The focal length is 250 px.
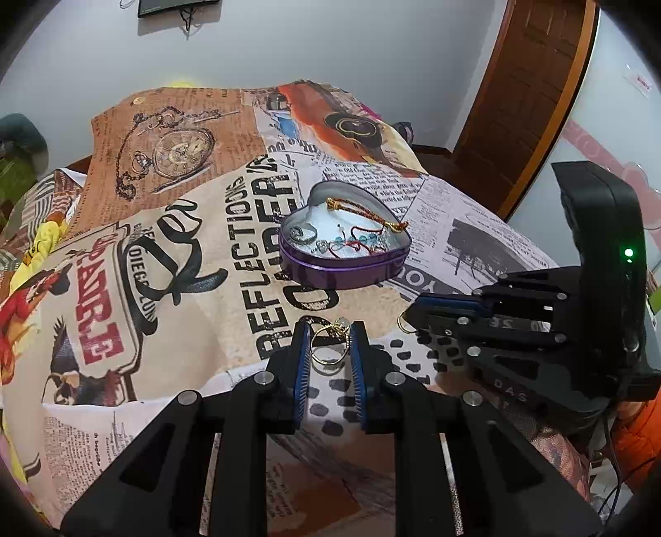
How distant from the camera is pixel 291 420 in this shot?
0.214 ft

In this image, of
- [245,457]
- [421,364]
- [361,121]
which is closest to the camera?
[245,457]

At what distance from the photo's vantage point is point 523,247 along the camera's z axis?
254mm

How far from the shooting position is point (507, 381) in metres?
0.087

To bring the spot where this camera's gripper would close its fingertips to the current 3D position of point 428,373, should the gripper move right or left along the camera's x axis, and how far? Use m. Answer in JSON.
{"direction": "right", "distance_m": 0.065}

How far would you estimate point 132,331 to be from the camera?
14.6 centimetres

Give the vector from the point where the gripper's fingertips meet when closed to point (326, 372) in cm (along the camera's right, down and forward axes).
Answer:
(-0.3, 2.6, 0.6)

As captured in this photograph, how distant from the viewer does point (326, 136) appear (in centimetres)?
54.2

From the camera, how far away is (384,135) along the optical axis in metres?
0.602

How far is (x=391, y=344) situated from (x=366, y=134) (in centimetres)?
57.4

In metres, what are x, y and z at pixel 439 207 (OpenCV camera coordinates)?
(0.133, -0.071, 0.285)

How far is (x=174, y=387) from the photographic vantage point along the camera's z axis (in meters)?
0.122

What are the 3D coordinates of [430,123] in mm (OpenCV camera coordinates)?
(803, -1151, 1703)

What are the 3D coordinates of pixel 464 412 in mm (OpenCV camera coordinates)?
(41, 45, 61)

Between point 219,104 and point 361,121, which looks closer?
point 219,104

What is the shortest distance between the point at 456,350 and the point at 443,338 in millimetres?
14

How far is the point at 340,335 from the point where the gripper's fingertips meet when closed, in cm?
3.2

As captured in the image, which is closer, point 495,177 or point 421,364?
point 421,364

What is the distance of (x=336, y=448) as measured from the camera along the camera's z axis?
0.105m

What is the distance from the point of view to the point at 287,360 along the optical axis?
9.2 cm

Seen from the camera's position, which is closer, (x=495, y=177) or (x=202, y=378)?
(x=202, y=378)

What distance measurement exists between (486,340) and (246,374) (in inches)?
5.18

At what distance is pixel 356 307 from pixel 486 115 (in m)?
2.113

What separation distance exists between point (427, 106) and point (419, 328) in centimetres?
198.8

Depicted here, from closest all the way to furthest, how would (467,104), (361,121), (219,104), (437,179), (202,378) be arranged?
(202,378)
(437,179)
(219,104)
(361,121)
(467,104)

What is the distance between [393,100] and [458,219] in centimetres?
161.0

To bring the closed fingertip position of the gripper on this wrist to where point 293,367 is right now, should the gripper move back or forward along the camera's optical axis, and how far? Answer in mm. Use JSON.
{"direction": "back", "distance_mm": 42}
